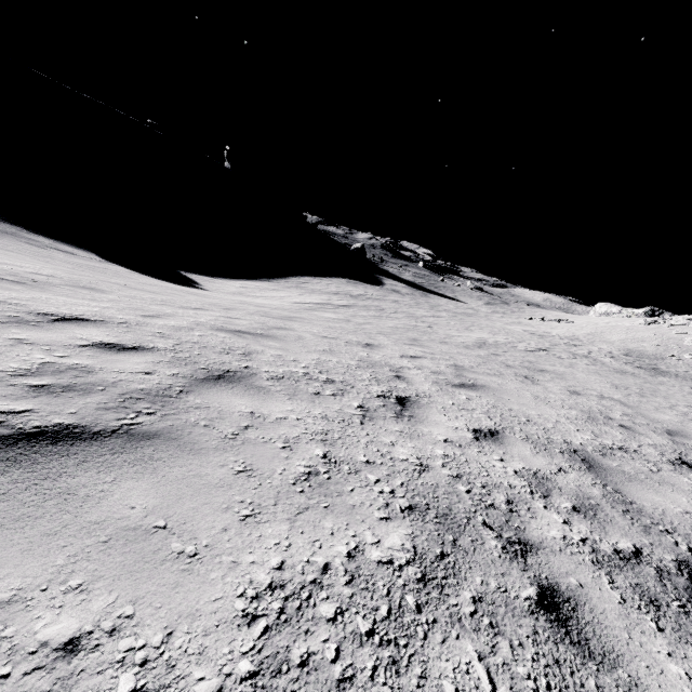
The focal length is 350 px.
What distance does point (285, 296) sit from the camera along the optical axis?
2588cm

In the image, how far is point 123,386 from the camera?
9.07ft

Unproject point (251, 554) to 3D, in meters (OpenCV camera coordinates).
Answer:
(-0.42, 0.92, 1.53)

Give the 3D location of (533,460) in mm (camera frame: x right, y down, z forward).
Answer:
(1927, 1172, 3555)

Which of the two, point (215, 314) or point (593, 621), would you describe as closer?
point (593, 621)

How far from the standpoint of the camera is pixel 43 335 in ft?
11.1

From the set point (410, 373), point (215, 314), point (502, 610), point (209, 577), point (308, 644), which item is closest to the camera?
point (308, 644)

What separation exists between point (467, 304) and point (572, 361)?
43.5 meters

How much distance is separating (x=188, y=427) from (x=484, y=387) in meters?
5.46

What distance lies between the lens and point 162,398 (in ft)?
8.98

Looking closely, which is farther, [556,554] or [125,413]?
[125,413]

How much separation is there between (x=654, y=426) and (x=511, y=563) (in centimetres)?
688

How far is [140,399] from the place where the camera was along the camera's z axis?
8.60ft

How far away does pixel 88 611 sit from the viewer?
44.7 inches

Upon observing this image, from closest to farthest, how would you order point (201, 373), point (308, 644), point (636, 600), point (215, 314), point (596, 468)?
1. point (308, 644)
2. point (636, 600)
3. point (201, 373)
4. point (596, 468)
5. point (215, 314)

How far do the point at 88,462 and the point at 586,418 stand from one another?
695cm

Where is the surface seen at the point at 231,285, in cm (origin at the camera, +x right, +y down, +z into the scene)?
(-872, -459, 2644)

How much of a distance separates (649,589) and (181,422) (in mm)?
3112

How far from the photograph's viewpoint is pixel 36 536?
1.33 meters

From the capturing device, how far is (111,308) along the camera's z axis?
17.8ft

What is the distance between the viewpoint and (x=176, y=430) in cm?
232

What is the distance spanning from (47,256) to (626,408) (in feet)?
64.3

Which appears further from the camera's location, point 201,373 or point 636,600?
point 201,373
